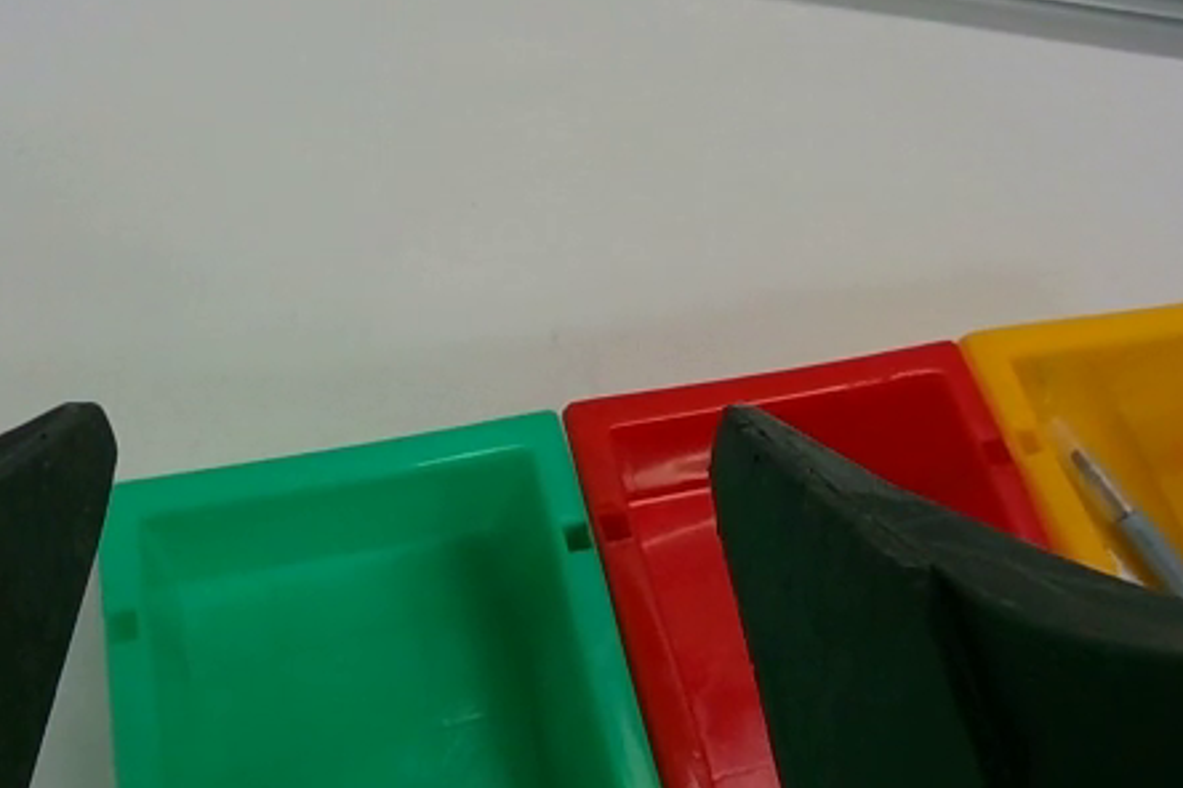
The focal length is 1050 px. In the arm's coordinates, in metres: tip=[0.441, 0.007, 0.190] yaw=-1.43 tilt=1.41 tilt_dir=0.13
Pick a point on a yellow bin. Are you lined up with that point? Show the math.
Yellow bin: pixel (1171, 392)
Spot straight below the gripper: (372, 676)
Error right in the image ≈ 0.266 m
Error up in the image ≈ 0.092 m
Image right, in the arm's axes = (cos(yaw), sin(yaw)) = (cos(-1.43), sin(-1.43)) = (0.140, -0.990)
Image up, in the arm's axes = (-sin(yaw), cos(yaw)) = (0.990, 0.140)
Move = error right · image right + error up · image up = 0.266 · (0.140, -0.990) + 0.092 · (0.990, 0.140) = (0.128, -0.250) m
New position = tip + move = (0.441, 0.007) + (0.128, -0.250) = (0.569, -0.243) m
Distance to move = √(0.128² + (-0.250)²) = 0.281 m
Lined up (within 0.02 m)? 0.281 ≥ 0.02, so no
